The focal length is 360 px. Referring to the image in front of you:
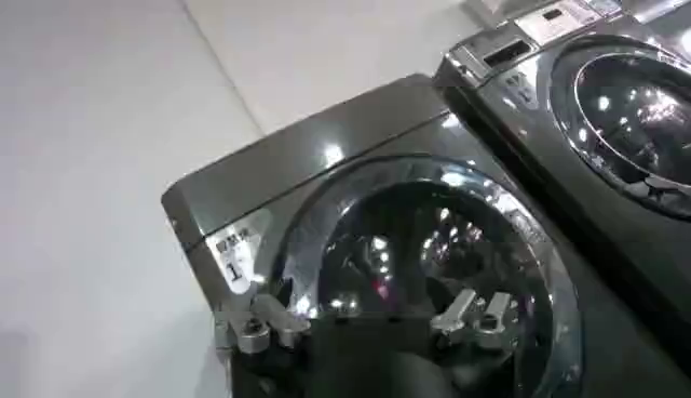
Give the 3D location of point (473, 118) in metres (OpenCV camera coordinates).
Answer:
(0.327, -0.203, 0.892)

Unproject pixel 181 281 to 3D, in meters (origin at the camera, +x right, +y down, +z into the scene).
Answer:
(-0.611, 0.312, 1.345)

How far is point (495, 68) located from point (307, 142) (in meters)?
0.544

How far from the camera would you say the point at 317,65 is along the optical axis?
1971 mm

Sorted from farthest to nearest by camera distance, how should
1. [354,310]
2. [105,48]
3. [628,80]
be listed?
[105,48]
[628,80]
[354,310]

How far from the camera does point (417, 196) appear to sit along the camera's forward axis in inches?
27.57

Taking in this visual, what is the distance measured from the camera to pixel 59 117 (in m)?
1.574

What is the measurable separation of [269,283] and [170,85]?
5.022 feet

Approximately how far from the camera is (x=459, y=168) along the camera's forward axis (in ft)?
2.358

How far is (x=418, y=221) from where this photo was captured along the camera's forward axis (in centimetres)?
70.9

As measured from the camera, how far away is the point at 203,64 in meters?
1.842

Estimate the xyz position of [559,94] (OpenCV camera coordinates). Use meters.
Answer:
(0.560, -0.270, 0.913)

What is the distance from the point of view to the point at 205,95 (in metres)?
1.758

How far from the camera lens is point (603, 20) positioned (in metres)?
1.083

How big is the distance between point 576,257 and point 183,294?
125.6 centimetres

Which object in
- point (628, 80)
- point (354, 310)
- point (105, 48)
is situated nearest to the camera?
point (354, 310)

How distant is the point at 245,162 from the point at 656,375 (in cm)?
87.3

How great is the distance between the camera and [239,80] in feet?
6.019

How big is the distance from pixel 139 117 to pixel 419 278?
5.084 feet

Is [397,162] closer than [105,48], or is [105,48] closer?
[397,162]

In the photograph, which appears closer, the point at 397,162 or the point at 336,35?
the point at 397,162

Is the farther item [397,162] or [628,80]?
[628,80]

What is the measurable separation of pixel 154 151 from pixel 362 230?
4.210 ft
